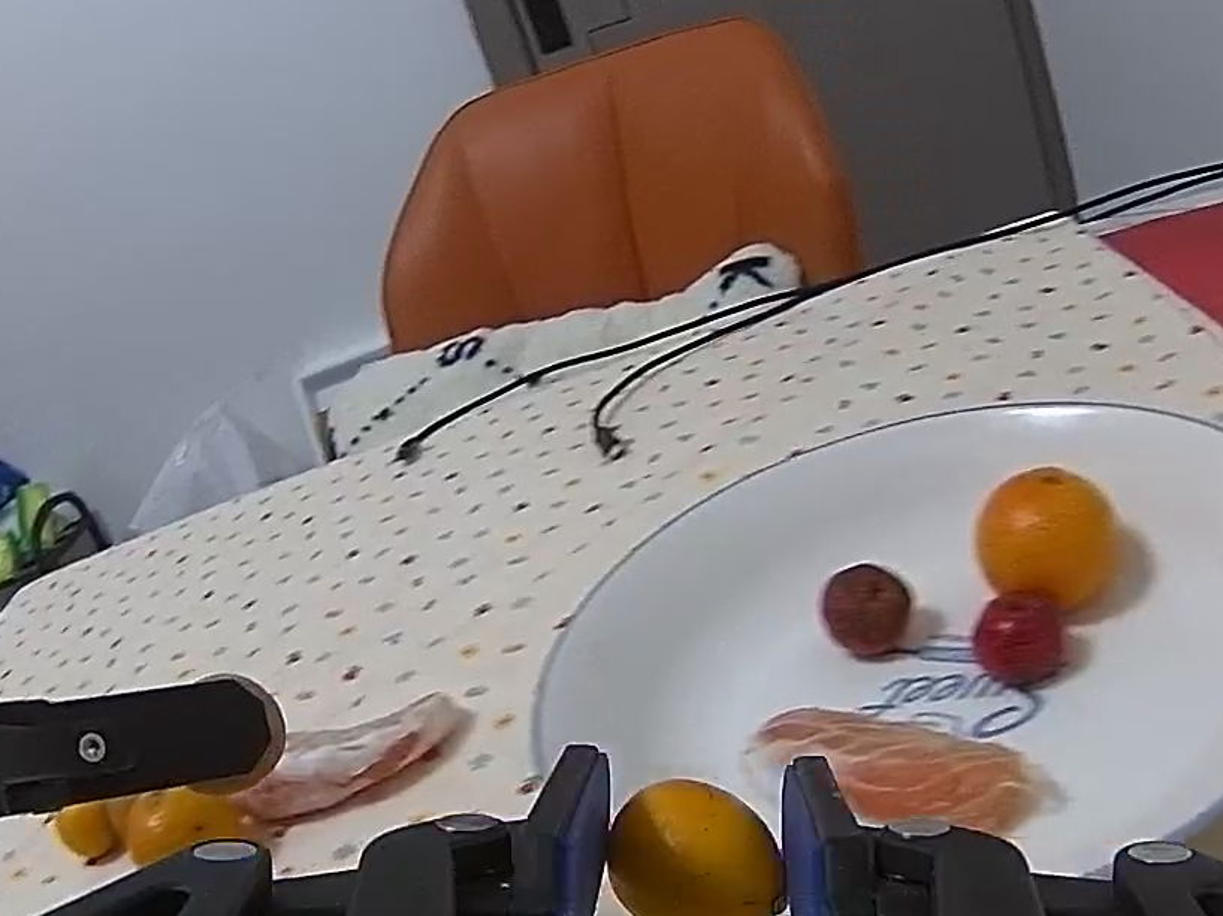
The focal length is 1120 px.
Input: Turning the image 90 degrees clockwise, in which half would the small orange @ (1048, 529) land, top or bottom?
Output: bottom
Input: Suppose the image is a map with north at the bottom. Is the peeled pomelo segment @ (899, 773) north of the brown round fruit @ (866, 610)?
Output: yes
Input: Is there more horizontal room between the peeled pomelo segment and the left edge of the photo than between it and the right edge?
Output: yes
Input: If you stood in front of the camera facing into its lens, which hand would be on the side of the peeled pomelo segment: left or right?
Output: left
